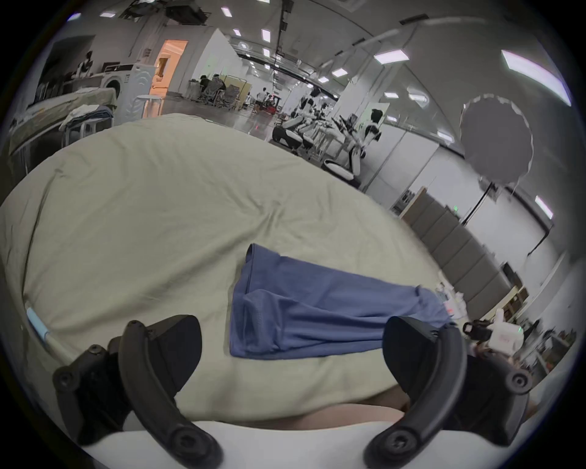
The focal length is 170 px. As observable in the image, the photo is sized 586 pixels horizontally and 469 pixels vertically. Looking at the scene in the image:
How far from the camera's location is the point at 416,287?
0.463 meters

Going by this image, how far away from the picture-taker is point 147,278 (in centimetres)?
15.0

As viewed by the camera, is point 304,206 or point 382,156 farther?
point 382,156

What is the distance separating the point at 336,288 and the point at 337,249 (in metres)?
0.132

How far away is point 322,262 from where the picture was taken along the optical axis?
33.5 centimetres

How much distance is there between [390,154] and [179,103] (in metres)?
6.184

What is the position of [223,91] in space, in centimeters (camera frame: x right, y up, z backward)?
(-250.4, 516.3, -445.2)

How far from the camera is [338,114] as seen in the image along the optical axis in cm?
498.3

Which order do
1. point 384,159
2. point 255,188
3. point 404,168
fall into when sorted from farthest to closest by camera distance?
point 384,159, point 404,168, point 255,188

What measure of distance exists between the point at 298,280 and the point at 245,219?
151 millimetres

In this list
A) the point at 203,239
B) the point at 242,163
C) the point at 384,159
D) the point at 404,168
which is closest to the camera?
the point at 203,239

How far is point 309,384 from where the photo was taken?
0.503 feet

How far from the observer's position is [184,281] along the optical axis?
6.97 inches

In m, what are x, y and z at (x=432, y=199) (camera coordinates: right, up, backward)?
(1.192, 0.309, -1.157)

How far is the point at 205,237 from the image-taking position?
0.240 metres

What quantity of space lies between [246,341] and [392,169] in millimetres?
3842

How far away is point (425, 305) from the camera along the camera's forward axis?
0.407 m

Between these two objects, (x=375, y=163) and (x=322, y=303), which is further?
(x=375, y=163)

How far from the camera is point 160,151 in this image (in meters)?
0.349

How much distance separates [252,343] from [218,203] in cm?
25.6

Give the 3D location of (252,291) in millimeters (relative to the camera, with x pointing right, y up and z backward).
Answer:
(-53, -72, -212)

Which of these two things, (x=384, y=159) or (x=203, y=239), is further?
(x=384, y=159)

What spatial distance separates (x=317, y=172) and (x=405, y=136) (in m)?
3.350
